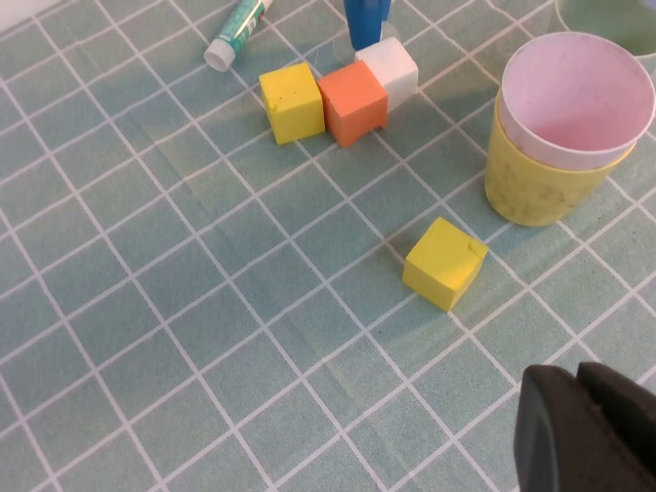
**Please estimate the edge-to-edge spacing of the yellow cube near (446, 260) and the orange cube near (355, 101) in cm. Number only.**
9.3

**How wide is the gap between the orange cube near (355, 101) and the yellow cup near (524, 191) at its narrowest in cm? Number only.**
7.5

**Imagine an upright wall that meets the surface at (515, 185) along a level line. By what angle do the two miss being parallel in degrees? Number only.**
7

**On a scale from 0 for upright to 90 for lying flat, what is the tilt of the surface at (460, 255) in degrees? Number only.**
89

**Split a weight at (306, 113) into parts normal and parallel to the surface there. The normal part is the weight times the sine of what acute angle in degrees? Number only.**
0

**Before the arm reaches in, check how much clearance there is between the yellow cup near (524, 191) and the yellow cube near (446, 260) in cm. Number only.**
3.1

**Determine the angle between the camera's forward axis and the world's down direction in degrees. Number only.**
26

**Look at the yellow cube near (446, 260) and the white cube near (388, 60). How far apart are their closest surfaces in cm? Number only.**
11.0

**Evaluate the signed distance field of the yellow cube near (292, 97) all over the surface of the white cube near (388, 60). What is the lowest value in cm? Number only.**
3.5

